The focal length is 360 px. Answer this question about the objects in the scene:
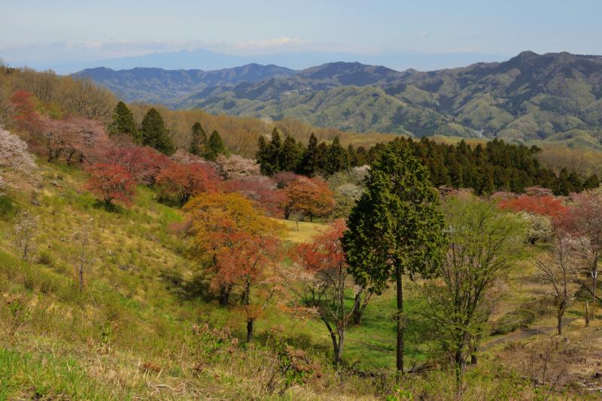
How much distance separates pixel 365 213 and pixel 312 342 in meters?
10.2

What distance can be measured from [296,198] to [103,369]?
163 ft

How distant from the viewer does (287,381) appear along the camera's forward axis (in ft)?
19.3

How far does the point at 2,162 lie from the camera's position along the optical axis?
22.7 m

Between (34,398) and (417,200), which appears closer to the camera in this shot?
(34,398)

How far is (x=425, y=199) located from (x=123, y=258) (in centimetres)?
2053

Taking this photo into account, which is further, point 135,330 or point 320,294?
point 320,294

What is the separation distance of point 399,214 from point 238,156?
52204 millimetres

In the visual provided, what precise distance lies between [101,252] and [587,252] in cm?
3982

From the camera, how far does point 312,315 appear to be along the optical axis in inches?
979

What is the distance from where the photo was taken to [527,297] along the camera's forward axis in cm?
3416

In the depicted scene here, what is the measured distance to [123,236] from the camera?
28.6 metres

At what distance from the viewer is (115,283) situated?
21641 millimetres

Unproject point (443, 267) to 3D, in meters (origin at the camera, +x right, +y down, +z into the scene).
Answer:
(8.21, 3.86, 20.66)

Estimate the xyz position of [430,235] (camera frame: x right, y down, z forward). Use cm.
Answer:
(675, 184, 1864)

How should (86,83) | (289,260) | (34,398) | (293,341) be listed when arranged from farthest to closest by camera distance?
(86,83), (289,260), (293,341), (34,398)

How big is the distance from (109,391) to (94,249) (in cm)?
2271

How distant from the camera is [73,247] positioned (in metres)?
22.3

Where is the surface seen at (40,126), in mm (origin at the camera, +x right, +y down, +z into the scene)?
(-28376, -8107, 39031)

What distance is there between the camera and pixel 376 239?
61.6 feet

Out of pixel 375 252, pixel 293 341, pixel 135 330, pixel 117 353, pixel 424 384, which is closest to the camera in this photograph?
pixel 117 353

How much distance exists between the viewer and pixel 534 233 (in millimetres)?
43781

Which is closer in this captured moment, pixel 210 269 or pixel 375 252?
pixel 375 252
